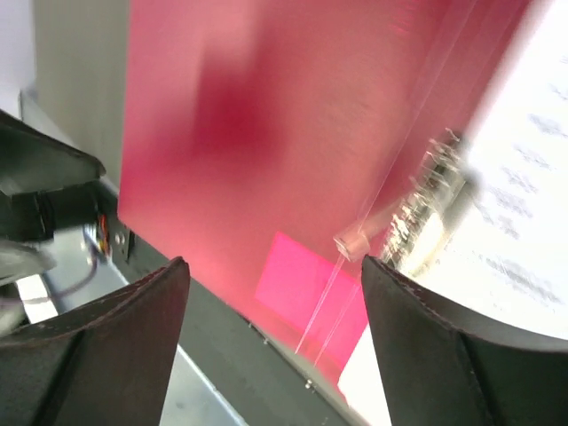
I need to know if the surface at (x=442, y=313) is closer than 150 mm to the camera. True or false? true
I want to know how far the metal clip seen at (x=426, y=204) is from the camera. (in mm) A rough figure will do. About 196 mm.
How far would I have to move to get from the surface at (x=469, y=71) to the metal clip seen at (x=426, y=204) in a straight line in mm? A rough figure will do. About 71 mm.
